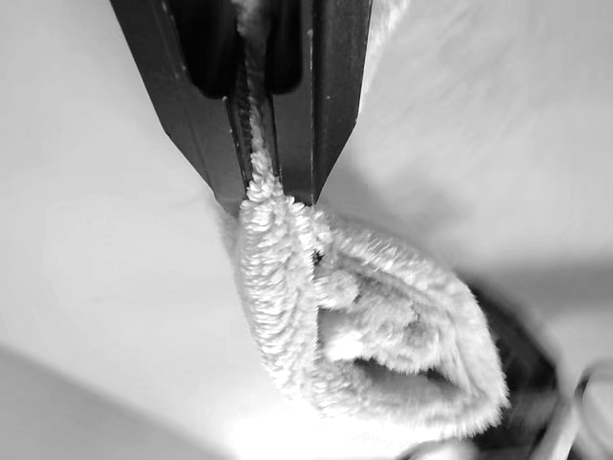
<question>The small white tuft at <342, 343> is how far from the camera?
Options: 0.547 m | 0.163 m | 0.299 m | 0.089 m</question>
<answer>0.089 m</answer>
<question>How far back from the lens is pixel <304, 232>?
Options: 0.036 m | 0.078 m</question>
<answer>0.078 m</answer>
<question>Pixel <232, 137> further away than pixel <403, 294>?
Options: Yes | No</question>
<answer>No</answer>
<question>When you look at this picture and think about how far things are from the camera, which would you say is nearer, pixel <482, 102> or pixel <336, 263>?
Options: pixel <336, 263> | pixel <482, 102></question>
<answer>pixel <336, 263></answer>
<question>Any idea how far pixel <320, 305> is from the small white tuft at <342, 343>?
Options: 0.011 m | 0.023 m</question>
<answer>0.011 m</answer>
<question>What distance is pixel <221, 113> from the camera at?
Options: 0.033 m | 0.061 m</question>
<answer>0.061 m</answer>
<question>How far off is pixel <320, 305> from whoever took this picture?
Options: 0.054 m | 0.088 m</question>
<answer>0.088 m</answer>
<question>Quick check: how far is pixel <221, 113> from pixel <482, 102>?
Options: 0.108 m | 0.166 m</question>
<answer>0.166 m</answer>
